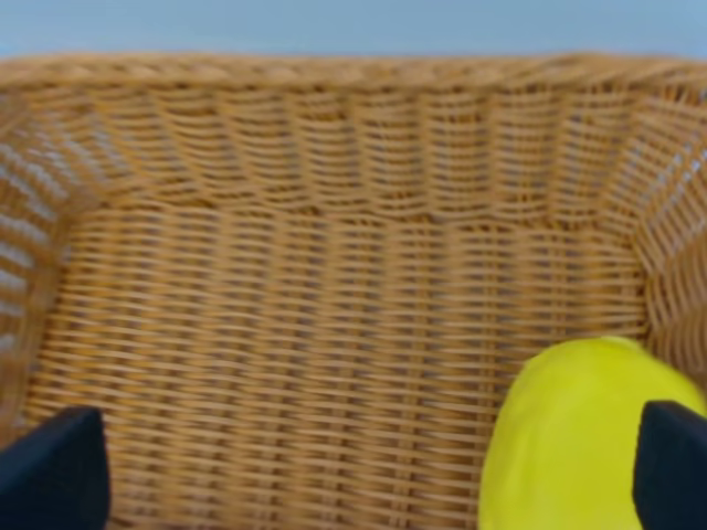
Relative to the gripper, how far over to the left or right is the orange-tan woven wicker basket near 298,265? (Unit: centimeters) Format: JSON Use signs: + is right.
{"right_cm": -2.6}
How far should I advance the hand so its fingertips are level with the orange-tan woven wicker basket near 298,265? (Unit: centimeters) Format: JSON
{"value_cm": 15.1}
